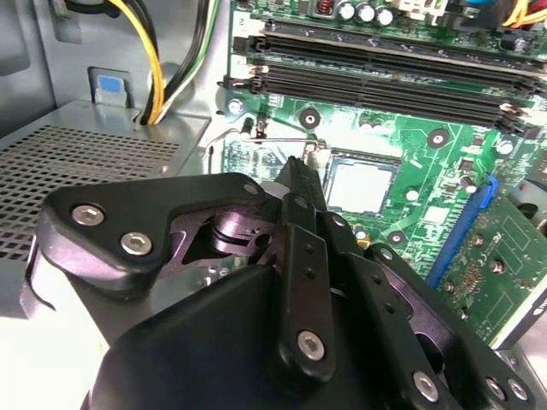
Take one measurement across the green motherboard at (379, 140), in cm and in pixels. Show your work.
True size ~ 16.7 cm
Edges: (256, 127), (539, 157)
Size in pixels = sqrt((539 - 256)**2 + (157 - 127)**2) = 285 px
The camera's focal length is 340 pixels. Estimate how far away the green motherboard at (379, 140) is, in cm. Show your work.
Distance = focal length * true size / size in pixels = 340 * 16.7 / 285 = 19.9 cm
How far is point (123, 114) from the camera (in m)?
0.199
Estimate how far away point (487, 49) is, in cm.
16.9
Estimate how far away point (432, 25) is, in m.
0.164
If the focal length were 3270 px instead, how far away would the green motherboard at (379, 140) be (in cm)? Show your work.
Distance = focal length * true size / size in pixels = 3270 * 16.7 / 285 = 191.6 cm
